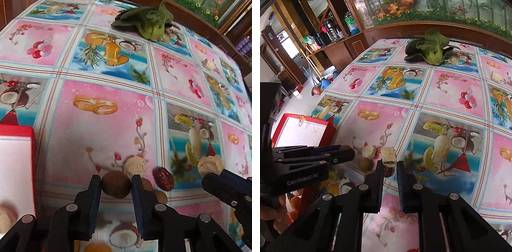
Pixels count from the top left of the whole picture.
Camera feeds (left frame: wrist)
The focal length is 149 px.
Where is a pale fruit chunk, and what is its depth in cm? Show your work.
Location: (135, 167)
Edge pixels: (123, 167), (146, 165)
Size in pixels = √((146 - 123)² + (167 - 165)²) = 23 px
Actual size ≈ 2.4 cm
Distance = focal length · actual size / size in pixels = 149 · 2.4 / 23 = 15.5 cm
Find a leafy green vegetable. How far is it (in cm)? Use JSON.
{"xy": [144, 22], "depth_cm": 23.1}
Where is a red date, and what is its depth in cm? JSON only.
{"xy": [163, 178], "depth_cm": 15.5}
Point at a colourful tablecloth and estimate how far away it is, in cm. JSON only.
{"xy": [113, 97], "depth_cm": 18.5}
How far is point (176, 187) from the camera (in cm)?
17.0
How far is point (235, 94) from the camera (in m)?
0.34
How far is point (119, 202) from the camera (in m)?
0.14
